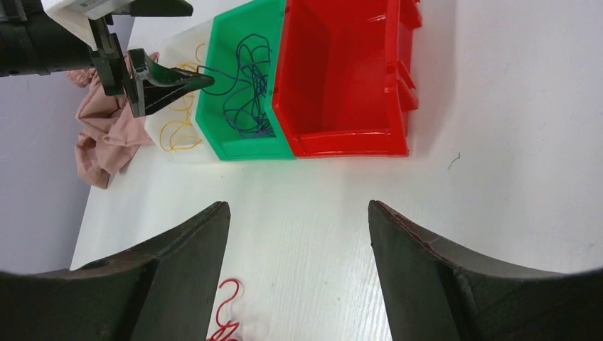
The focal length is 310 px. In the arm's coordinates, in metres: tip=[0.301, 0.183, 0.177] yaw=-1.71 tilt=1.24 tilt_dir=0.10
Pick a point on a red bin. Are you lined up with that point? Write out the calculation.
Red bin: pixel (344, 99)
Spot straight below the gripper: (402, 230)
Gap right in the picture ≈ -0.050 m
Gap up in the picture ≈ 0.147 m
Picture right, in the arm's axes = (cos(yaw), sin(yaw)) = (cos(-1.71), sin(-1.71)) = (-0.139, -0.990)
Picture up, in the arm's axes = (-sin(yaw), cos(yaw)) = (0.990, -0.139)
Move = gap right × picture right + gap up × picture up = -0.050 × (-0.139, -0.990) + 0.147 × (0.990, -0.139) = (0.152, 0.029) m
New position = tip + move = (0.301, 0.183) + (0.152, 0.029) = (0.453, 0.212) m
Length of the move = √(0.152² + 0.029²) = 0.155 m
Lined up (within 0.02 m)? 0.155 ≥ 0.02, so no
